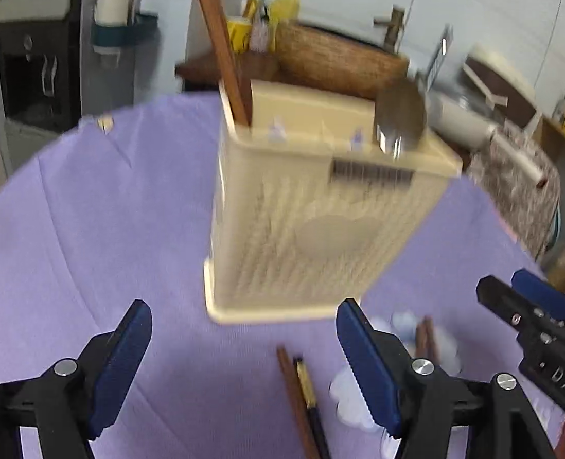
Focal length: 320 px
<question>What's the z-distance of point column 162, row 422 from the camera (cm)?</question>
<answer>Approx. 16 centimeters</answer>
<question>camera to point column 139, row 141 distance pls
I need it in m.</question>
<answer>Approx. 0.37 meters</answer>
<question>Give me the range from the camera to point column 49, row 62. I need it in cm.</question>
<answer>Approx. 51 centimeters</answer>
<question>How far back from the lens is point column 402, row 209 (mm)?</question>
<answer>Approx. 180 millimeters</answer>
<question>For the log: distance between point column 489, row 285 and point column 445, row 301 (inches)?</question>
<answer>Approx. 6 inches</answer>
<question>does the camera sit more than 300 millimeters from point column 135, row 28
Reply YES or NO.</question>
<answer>YES</answer>
